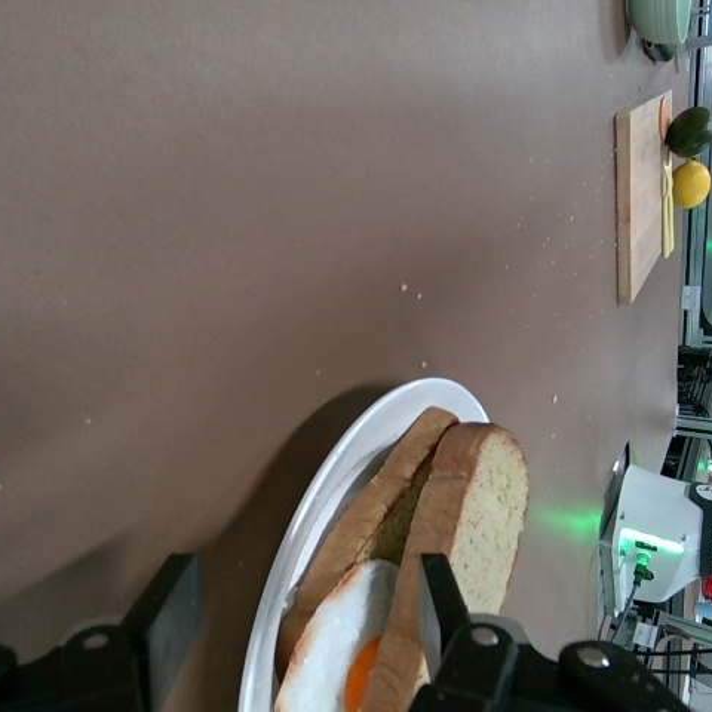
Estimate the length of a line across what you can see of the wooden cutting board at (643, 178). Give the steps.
True size ≈ 23.9 cm
Edges: (643, 104), (643, 282)
Size in pixels = 282 − 104 = 178 px
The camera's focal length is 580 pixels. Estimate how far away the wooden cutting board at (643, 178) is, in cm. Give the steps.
Distance from the camera = focal length × true size / size in pixels = 580 × 23.9 / 178 = 77.9 cm
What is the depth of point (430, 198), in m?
0.33
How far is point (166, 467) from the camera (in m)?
0.19
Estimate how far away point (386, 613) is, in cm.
24.3
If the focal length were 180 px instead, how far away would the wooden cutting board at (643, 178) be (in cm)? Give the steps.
Distance from the camera = focal length × true size / size in pixels = 180 × 23.9 / 178 = 24.2 cm
